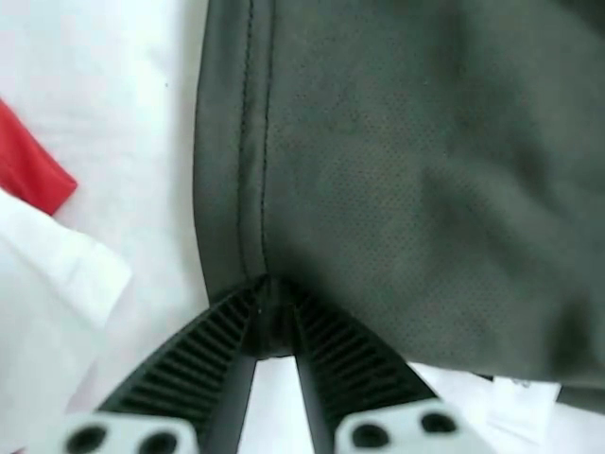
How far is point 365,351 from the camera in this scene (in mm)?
94

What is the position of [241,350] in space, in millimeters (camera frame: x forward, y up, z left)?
(99, -28, 14)

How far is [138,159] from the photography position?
129 millimetres

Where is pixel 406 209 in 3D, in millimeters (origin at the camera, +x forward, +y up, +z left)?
(121, 5, -29)

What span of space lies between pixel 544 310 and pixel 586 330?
0.01 metres

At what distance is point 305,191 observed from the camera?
0.12m

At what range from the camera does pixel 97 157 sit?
0.13 meters

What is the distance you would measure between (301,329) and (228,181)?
0.153ft

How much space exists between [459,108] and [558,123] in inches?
1.07

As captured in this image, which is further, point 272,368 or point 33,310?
point 272,368

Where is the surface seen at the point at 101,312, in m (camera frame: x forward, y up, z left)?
(0.125, -0.025, 0.059)

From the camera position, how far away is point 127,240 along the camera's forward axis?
0.428ft

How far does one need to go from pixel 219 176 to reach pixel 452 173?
0.07 meters

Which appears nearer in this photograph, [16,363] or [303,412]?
[16,363]

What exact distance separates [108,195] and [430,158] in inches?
3.78

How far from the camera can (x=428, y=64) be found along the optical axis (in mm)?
122

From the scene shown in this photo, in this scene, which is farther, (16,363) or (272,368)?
(272,368)

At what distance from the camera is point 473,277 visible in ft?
0.39

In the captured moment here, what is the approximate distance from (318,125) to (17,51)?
94 millimetres

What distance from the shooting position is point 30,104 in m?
0.13

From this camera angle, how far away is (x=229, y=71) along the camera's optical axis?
0.12 m
